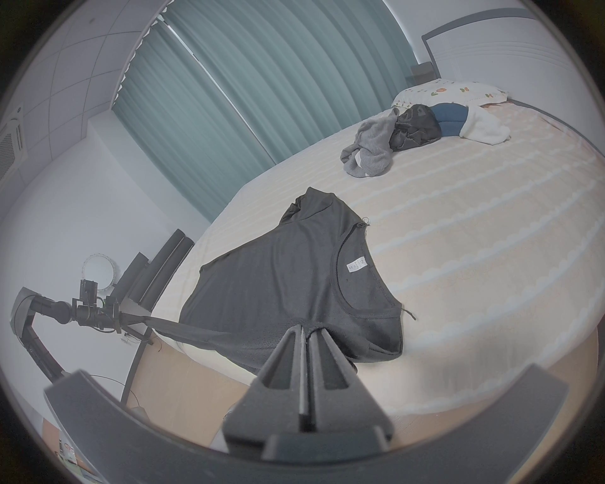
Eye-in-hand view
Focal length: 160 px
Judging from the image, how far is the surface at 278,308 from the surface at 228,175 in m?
2.079 m.

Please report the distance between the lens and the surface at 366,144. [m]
0.398 m.

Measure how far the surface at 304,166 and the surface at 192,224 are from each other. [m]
2.193 m.

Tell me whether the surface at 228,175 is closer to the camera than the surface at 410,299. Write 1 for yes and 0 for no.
0

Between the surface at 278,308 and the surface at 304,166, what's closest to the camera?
The surface at 278,308.

